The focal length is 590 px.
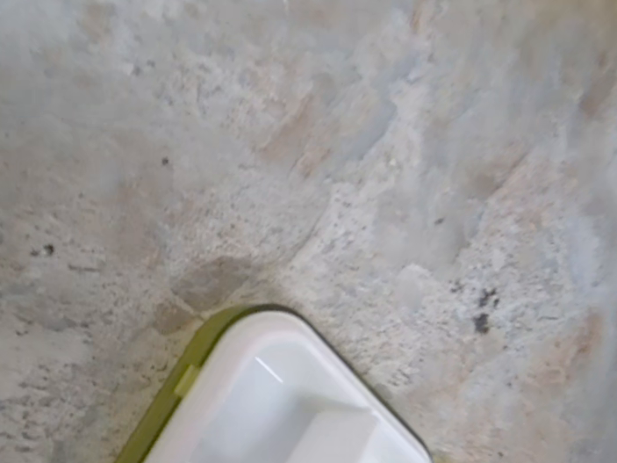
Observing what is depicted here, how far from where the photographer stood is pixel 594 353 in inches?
7.25

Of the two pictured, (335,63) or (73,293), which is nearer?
(73,293)

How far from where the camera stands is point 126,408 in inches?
3.83

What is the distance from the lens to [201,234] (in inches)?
4.26

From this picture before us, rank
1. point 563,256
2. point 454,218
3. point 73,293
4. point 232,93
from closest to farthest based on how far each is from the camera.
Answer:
point 73,293 → point 232,93 → point 454,218 → point 563,256

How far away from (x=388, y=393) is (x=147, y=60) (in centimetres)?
8.3

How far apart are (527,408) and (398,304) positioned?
0.06 metres

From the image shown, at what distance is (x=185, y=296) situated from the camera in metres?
0.11

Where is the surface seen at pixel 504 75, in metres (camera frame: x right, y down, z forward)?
(0.041, -0.030, 0.159)

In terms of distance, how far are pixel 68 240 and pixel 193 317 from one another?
27mm

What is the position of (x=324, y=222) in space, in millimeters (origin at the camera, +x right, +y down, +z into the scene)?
(2, -1, 126)

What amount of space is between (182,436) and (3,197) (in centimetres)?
5.0

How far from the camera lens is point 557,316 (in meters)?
0.17

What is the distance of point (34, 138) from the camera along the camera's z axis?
9.1 centimetres

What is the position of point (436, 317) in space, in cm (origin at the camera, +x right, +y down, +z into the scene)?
(2.8, 2.0, 14.6)

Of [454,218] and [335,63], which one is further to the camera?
[454,218]

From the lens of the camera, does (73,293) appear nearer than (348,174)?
Yes

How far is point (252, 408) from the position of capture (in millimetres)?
112

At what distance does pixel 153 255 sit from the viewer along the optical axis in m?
0.10

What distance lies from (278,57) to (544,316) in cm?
9.8

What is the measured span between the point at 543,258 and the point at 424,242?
0.138ft

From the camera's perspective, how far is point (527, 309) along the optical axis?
0.546 feet

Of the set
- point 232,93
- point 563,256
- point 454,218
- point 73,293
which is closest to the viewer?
point 73,293
